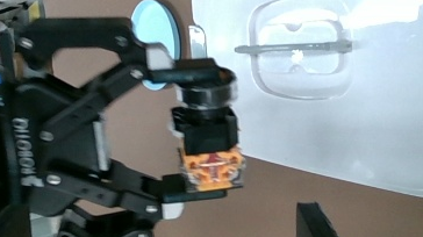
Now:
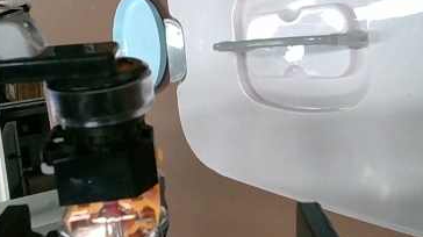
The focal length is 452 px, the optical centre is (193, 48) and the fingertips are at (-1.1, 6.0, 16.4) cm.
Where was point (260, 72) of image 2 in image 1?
[269, 70]
